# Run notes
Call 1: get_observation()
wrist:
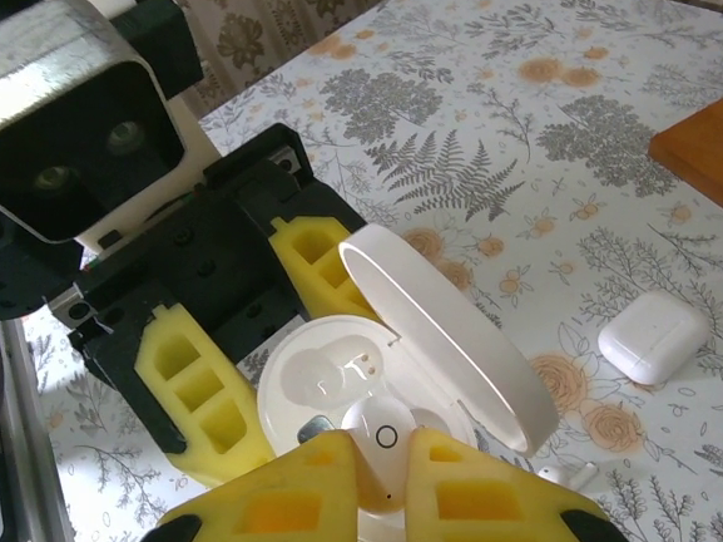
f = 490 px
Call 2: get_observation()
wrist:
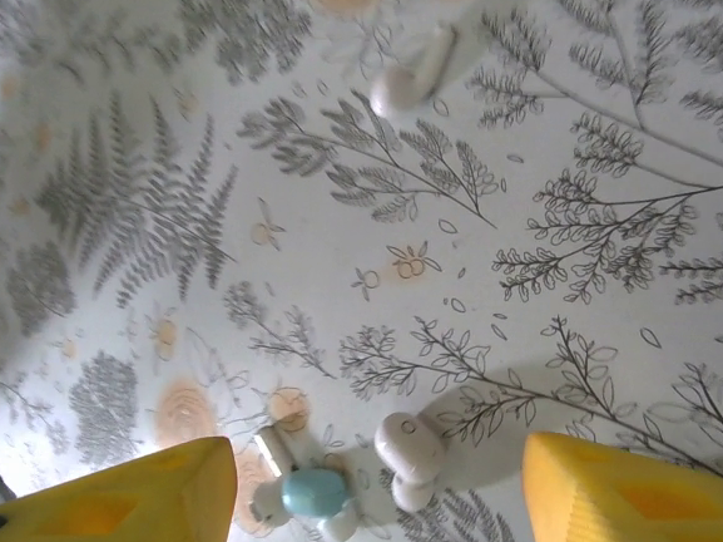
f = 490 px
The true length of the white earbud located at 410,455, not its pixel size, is 1 in.
